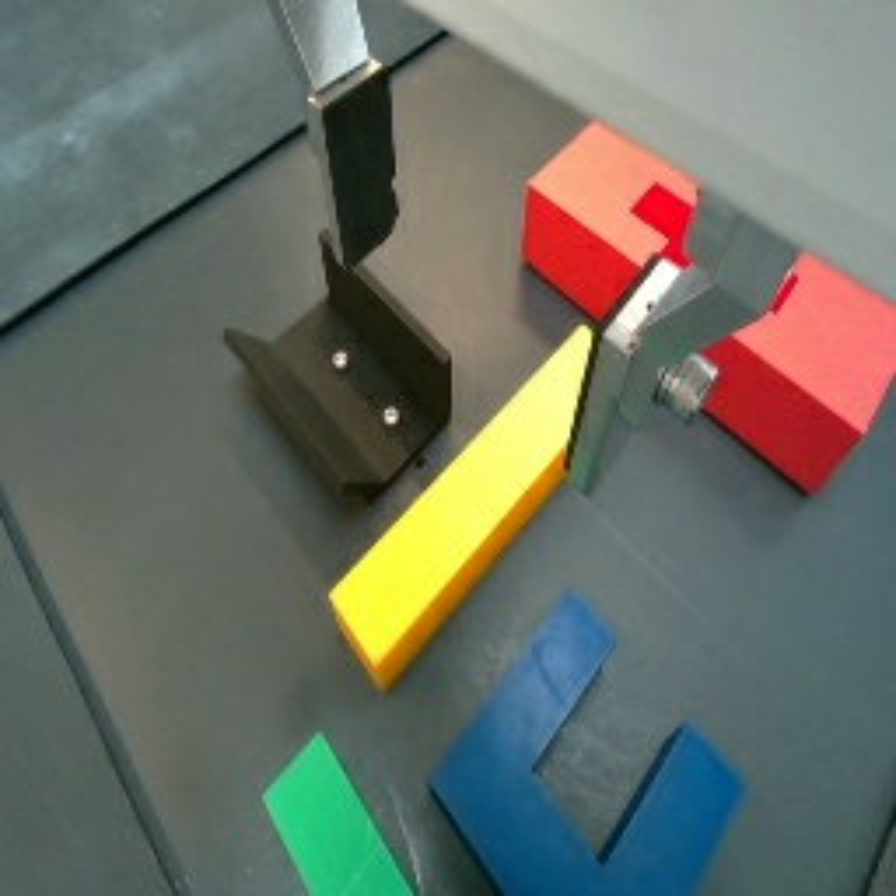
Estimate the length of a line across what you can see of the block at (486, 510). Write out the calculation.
Real size ≈ 5.2 cm
Opposite edges: (443, 474), (516, 535)
Size in the image = √((516 − 443)² + (535 − 474)²) = 95 px
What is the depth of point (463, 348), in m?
0.39
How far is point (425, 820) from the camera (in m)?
0.26
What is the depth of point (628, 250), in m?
0.35
